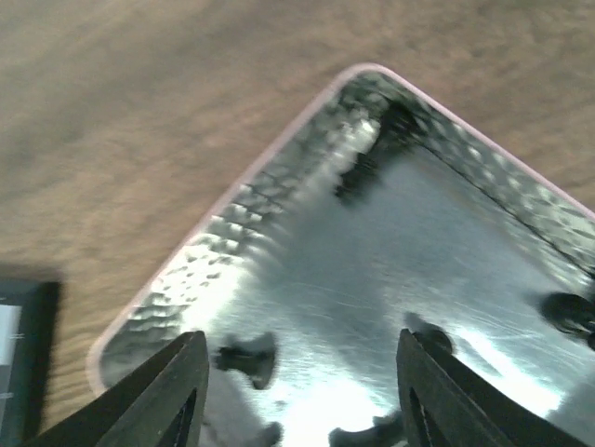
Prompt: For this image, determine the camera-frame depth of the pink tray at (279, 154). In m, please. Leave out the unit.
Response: 0.144

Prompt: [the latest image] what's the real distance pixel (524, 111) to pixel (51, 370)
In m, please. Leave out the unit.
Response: 0.289

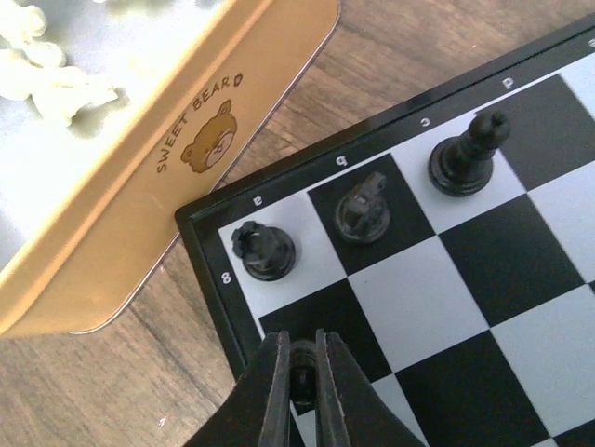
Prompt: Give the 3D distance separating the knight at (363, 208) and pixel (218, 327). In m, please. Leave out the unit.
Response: 0.063

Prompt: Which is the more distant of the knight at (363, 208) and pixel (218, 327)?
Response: pixel (218, 327)

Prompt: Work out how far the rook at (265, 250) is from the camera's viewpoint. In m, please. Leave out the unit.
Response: 0.096

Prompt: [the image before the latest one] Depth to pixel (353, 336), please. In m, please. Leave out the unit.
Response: 0.168

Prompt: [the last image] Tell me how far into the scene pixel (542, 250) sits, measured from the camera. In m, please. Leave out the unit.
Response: 0.110

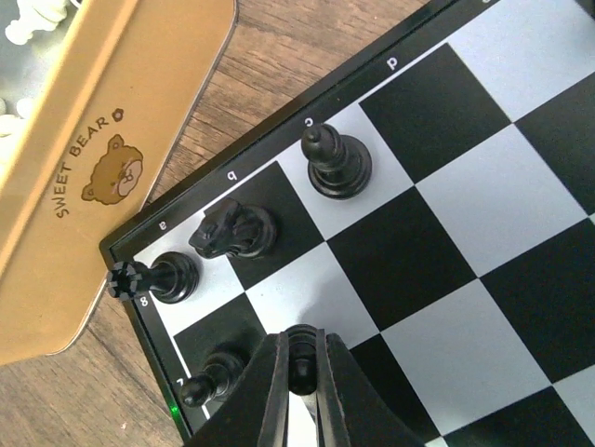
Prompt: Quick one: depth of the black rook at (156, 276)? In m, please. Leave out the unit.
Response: 0.110

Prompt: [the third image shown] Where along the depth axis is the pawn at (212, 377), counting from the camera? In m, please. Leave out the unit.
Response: 0.106

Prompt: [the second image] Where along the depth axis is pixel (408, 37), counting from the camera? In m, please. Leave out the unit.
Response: 0.150

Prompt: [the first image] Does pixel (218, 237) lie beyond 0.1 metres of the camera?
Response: Yep.

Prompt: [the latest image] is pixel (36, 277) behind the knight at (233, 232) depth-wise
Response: Yep.

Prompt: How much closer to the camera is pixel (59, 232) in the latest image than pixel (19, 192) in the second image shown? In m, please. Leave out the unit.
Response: 0.030

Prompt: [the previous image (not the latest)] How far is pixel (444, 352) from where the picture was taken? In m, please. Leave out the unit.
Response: 0.107

